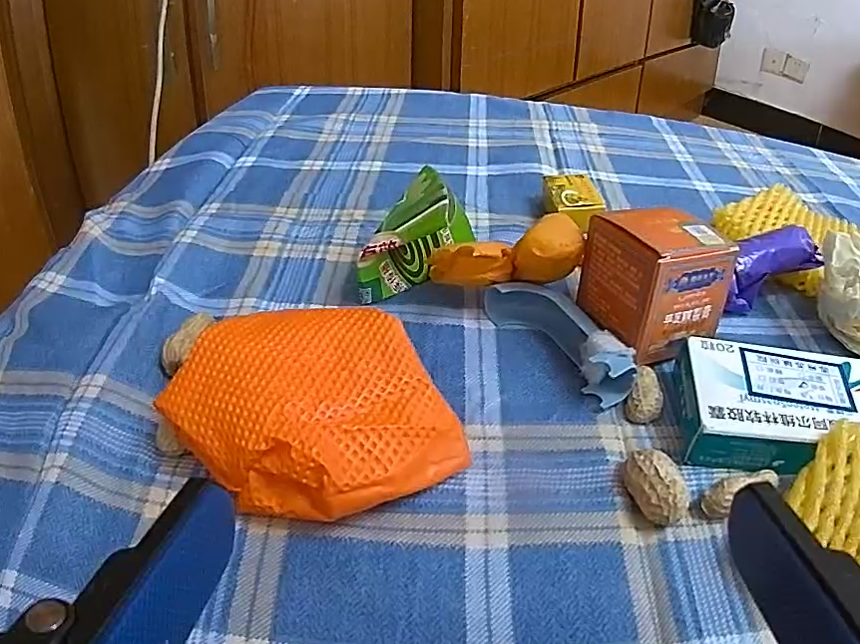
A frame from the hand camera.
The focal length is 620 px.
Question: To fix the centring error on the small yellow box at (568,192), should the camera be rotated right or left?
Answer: right

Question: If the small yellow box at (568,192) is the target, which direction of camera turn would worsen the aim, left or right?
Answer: left

